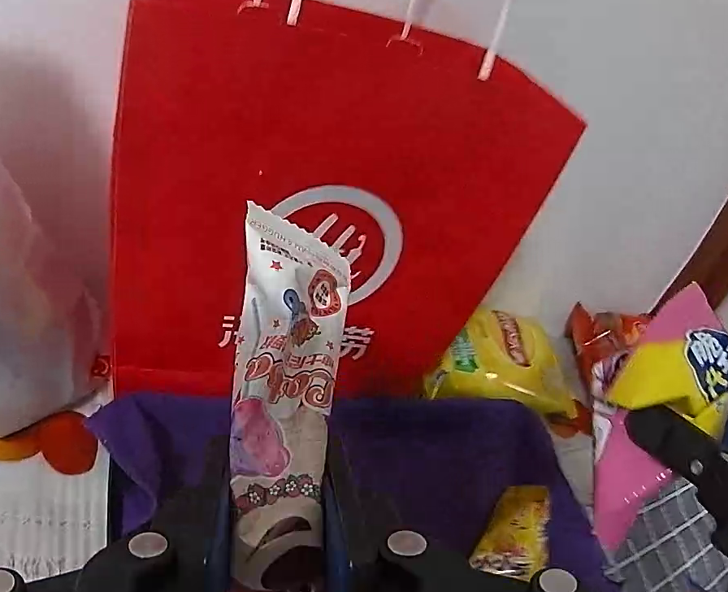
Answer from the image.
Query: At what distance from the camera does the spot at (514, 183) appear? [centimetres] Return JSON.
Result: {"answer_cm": 25.8}
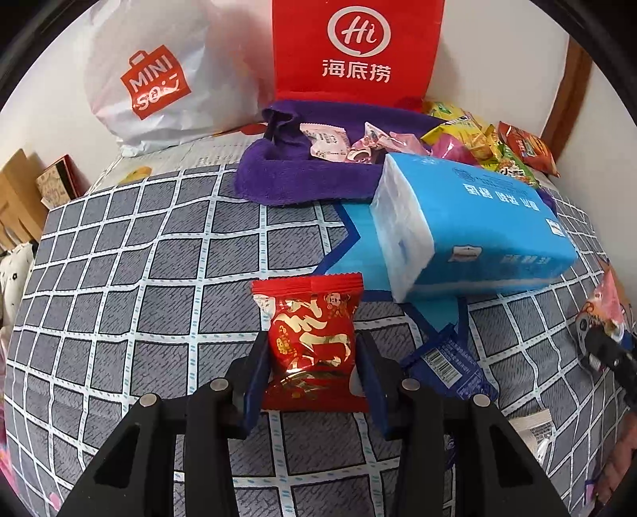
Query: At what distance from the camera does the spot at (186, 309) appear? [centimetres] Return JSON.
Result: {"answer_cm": 13.1}
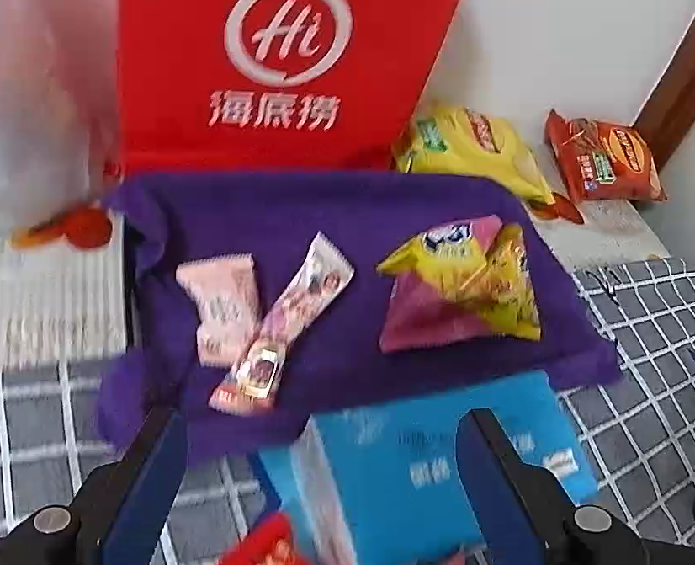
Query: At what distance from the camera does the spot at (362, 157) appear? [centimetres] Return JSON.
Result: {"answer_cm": 41.6}
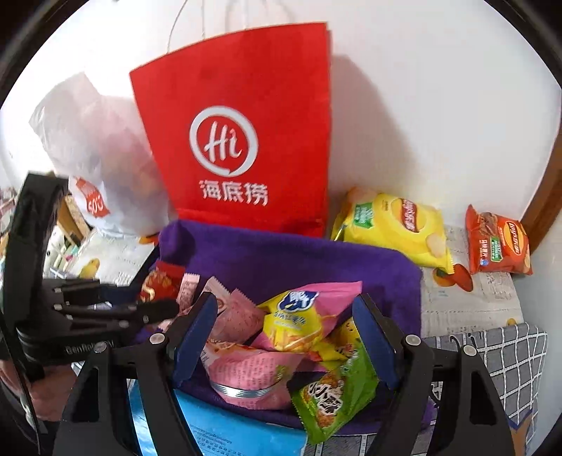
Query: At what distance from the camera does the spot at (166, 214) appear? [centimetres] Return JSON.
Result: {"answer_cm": 32.3}
